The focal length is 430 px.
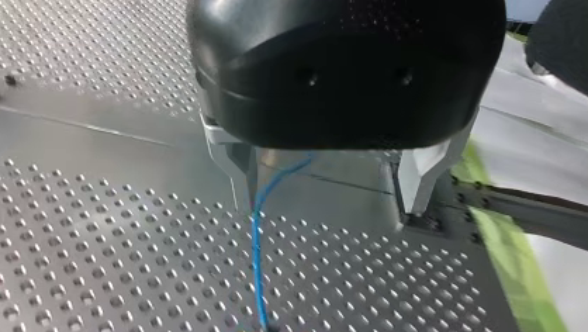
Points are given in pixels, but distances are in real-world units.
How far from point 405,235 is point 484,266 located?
3.13 inches

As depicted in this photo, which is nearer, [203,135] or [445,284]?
[445,284]

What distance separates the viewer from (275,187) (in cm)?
42.5

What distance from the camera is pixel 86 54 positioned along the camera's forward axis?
0.53 m

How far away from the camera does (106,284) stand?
0.31 m

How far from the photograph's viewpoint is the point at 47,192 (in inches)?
14.06

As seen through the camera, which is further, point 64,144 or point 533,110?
point 533,110

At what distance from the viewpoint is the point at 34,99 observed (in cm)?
44.3

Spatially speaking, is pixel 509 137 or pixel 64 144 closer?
pixel 64 144

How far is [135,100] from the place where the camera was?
48.2 centimetres

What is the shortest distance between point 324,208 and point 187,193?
131 millimetres

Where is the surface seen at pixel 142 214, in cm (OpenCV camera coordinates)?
(-12.8, 4.1, 36.2)

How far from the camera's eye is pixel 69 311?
0.938ft

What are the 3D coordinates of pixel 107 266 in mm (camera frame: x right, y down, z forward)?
(-138, 75, 317)

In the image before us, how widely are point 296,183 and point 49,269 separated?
0.23 meters

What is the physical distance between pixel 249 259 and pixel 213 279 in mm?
36

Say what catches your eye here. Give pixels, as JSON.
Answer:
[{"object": "blue cable", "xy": [258, 245]}]

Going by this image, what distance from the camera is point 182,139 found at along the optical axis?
44.8 cm
